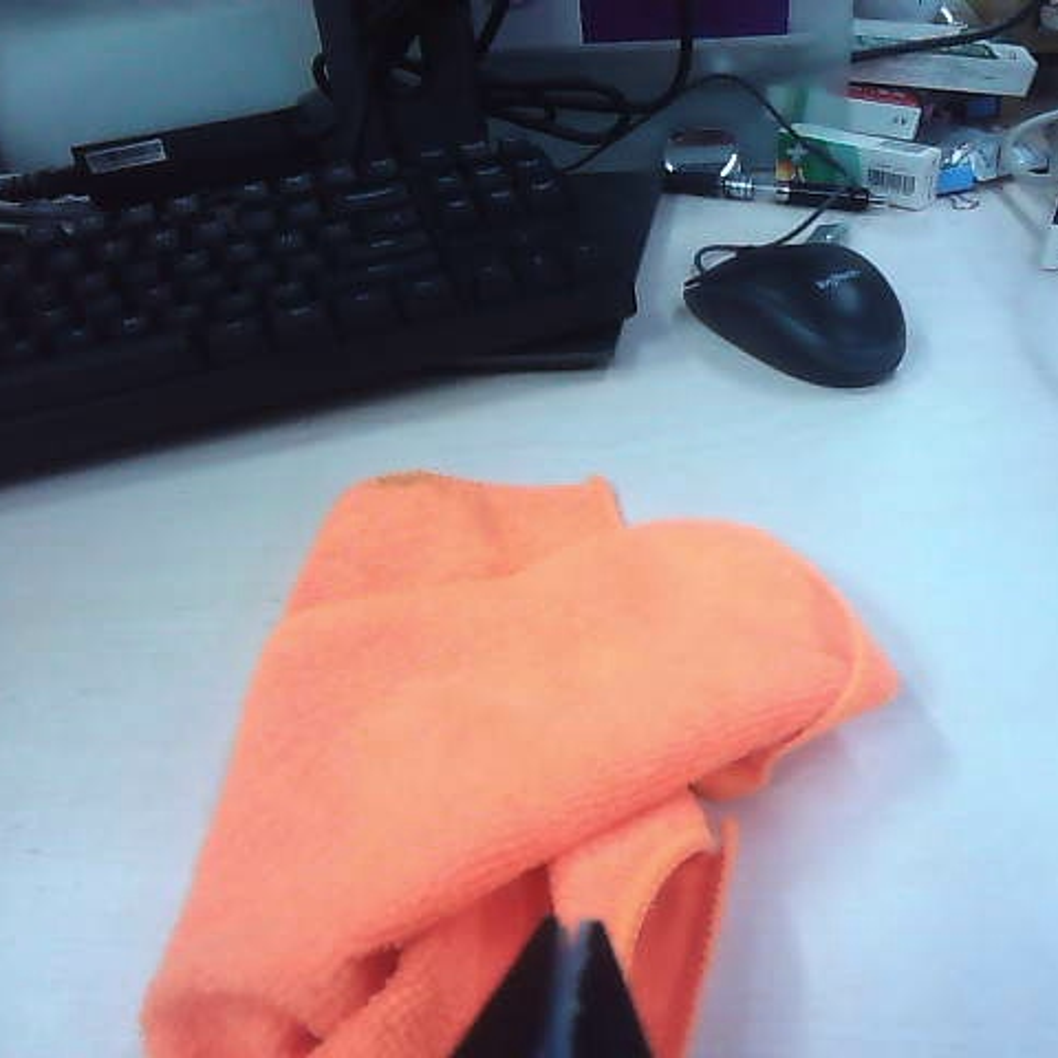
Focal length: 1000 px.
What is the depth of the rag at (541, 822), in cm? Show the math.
Actual size ~ 12.1 cm
Opposite edges: (240, 722), (727, 885)
Size in the image = sqrt((727 - 240)**2 + (885 - 722)**2) = 514 px
Distance from the camera = focal length * actual size / size in the image = 1000 * 12.1 / 514 = 23.5 cm
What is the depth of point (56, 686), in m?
0.290
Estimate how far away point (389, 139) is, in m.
0.498
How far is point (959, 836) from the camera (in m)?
0.235
